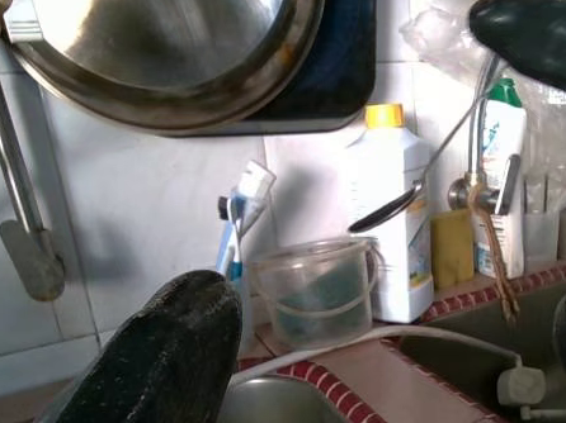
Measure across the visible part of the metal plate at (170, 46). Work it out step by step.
Physical span ≈ 23.1 cm
Endpoints: (14, 46), (310, 46)
Span in the image = 310 - 14 = 296 px
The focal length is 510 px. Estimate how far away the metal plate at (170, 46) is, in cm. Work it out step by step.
Depth = focal length × physical span / span in the image = 510 × 23.1 / 296 = 39.8 cm
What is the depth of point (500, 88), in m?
0.608
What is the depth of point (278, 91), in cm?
46.4
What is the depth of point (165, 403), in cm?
6.7
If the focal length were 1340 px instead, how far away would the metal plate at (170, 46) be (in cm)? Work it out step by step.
Depth = focal length × physical span / span in the image = 1340 × 23.1 / 296 = 104.6 cm
